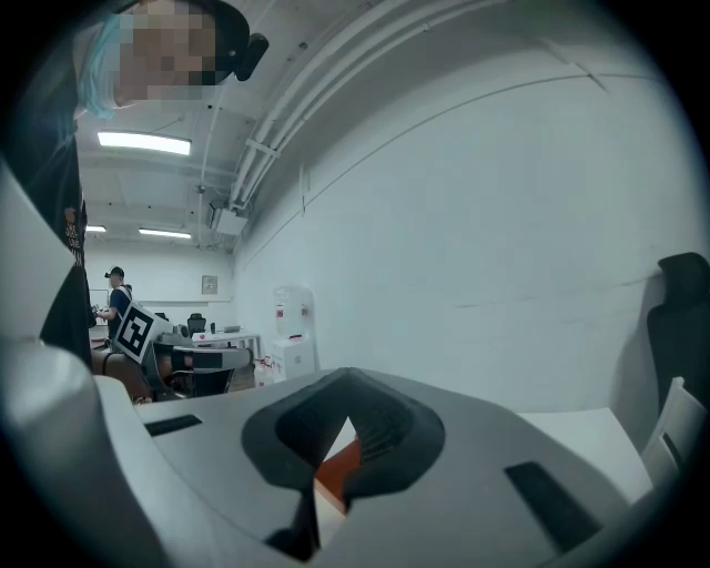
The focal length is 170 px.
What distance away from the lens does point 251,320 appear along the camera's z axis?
2850 millimetres

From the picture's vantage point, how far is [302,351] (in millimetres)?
1292

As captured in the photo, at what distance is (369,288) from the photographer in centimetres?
101.2

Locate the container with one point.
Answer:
(338, 464)

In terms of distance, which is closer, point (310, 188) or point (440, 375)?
point (440, 375)

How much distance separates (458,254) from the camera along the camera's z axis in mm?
672

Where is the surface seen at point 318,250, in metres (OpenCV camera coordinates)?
(-0.282, -0.302, 1.392)

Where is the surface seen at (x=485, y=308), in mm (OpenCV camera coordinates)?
(556, 98, 586)

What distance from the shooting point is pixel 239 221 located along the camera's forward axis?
272.6 centimetres

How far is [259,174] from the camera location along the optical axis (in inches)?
66.56

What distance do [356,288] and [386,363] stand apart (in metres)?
0.494

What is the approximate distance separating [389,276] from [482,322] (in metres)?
0.510

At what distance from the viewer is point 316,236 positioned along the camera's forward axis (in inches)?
56.24

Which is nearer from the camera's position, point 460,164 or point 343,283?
point 460,164

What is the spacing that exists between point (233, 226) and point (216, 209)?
584 mm

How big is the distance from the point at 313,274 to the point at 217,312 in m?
4.439

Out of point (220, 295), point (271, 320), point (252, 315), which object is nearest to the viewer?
point (271, 320)

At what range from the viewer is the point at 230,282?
4350mm
